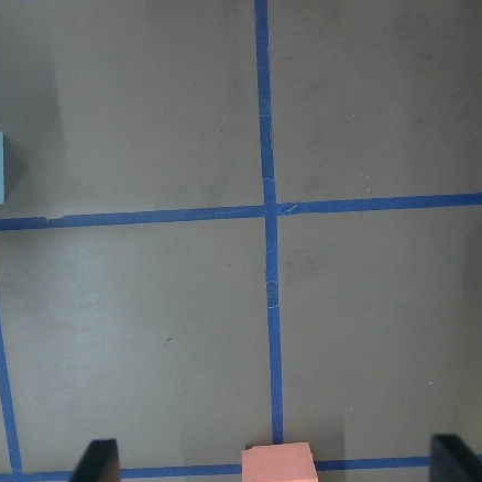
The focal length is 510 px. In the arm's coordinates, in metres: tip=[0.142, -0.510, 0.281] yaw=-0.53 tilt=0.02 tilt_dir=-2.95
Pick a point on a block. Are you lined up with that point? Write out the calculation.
Block: at (278, 473)
Going straight down, the gripper lands at: (253, 289)
Gap right in the picture ~ 0.019 m
Gap up in the picture ~ -0.149 m
Picture right, in the arm's axes = (cos(yaw), sin(yaw)) = (cos(-0.53), sin(-0.53)) = (0.863, -0.506)
Picture up, in the arm's axes = (-sin(yaw), cos(yaw)) = (0.506, 0.863)
Move = gap right * picture right + gap up * picture up = 0.019 * (0.863, -0.506) + (-0.149) * (0.506, 0.863) = (-0.059, -0.138) m
New position = tip + move = (0.142, -0.510) + (-0.059, -0.138) = (0.083, -0.648) m
Length of the move = sqrt((-0.059)**2 + (-0.138)**2) = 0.150 m
Lined up (within 0.02 m)? 0.150 >= 0.02, so no
